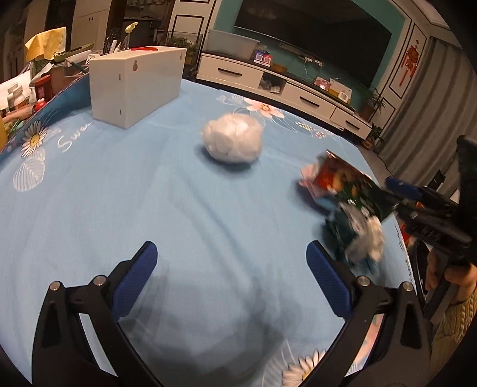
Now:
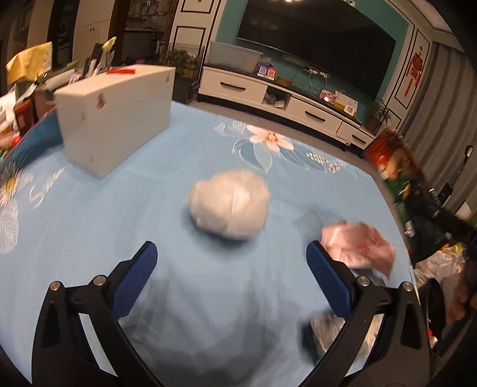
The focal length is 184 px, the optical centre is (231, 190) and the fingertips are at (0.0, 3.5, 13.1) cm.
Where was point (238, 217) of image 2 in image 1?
[240, 138]
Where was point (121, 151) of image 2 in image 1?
[143, 110]
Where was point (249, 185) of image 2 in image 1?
[247, 120]
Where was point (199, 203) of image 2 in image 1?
[211, 133]
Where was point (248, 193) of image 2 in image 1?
[247, 124]
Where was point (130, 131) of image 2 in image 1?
[151, 94]
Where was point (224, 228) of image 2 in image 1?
[229, 150]
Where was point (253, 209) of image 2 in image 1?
[250, 135]
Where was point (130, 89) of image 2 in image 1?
[154, 61]
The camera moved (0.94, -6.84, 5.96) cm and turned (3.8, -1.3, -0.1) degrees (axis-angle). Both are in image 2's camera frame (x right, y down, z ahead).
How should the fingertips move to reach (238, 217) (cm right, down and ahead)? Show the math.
Match in image 1: (240, 138)
Lens distortion: small
Without the rotation = (240, 138) rotated by (-3.8, 1.3, 0.1) degrees = (244, 151)
Shift in y = 151 - 217 = -66 px
Pixels from centre = 151 - 190 = -39 px
Depth = (focal length * move down - pixels from centre * move ahead) / shift = (184 * (-6.84) - (-39) * 5.96) / (-66) = (-1258.56 - (-232.44)) / (-66) = -1026.12 / (-66) = 15.5 cm
Right of the camera = (x - centre x) * depth / focal length = (238 - 231) * 15.5 / 184 = 0.6 cm
Down from the camera = (y - centre y) * depth / focal length = (217 - 190) * 15.5 / 184 = 2.3 cm
Offset = (right, down, depth) - fingertips = (0.6, 2.3, 15.5) - (0.0, 3.5, 13.1) = (0.6, -1.2, 2.4) cm
Would the fingertips close on that exact spot? no
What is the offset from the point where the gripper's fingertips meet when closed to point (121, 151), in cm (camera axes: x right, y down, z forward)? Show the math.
Match in image 1: (143, 110)
Lens distortion: noticeable, but triangulation still works here
Without the rotation = (143, 110) rotated by (-3.8, 1.3, 0.1) degrees = (150, 125)
Shift in x = 150 - 121 = 29 px
Pixels from centre = 150 - 231 = -81 px
Depth = (focal length * move right - pixels from centre * move ahead) / shift = (184 * 0.94 - (-81) * 5.96) / 29 = (172.96 - (-482.76)) / 29 = 655.72 / 29 = 22.6 cm
Right of the camera ~ -15.8 cm
Down from the camera ~ -5.6 cm
Offset = (right, down, depth) - fingertips = (-15.8, -5.6, 22.6) - (0.0, 3.5, 13.1) = (-15.8, -9.1, 9.5) cm
Would the fingertips close on that exact spot? no
